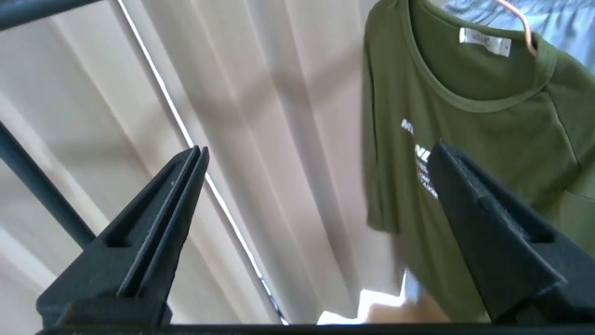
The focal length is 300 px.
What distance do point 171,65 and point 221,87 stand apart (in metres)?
0.078

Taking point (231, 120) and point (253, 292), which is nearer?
point (231, 120)

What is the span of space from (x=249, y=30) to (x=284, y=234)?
1.380 feet

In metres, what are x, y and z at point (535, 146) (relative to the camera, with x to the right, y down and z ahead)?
(0.230, -0.021, 0.288)

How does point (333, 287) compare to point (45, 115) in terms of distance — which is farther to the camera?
point (333, 287)

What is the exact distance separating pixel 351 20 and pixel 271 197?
0.350m

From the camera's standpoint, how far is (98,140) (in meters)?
0.472

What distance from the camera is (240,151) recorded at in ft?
1.776

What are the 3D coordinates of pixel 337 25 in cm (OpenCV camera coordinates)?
(6.6, -22.8, 48.2)

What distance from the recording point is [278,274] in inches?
28.64

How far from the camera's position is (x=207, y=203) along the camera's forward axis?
567 millimetres

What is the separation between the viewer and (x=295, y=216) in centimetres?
64.6

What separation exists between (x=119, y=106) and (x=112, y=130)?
0.046 metres

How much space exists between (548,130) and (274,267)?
586 millimetres

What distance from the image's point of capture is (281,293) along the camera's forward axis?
2.508 feet

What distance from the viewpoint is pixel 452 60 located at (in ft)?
1.020

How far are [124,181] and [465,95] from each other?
52.4cm

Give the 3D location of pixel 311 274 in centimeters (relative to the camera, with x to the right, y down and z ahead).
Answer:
(4.0, 27.0, 76.1)

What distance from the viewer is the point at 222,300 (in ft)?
2.358

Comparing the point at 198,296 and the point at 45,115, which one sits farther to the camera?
the point at 198,296

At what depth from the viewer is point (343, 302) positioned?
86.3cm
